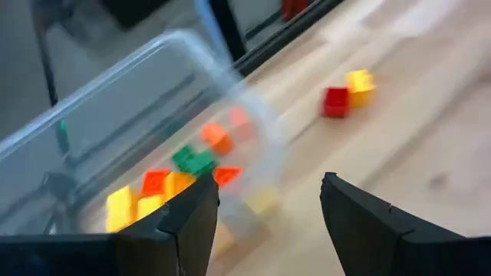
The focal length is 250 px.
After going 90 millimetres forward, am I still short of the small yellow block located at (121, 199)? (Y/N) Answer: Y
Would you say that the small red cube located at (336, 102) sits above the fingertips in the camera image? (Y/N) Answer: Y
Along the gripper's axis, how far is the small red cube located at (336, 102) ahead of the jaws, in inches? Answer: ~7.9 inches
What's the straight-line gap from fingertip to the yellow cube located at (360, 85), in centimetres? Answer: ~23.5 centimetres
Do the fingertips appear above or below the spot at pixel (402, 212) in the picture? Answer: above
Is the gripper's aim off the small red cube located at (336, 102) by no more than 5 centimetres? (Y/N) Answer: N
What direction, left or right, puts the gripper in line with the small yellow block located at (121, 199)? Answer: left
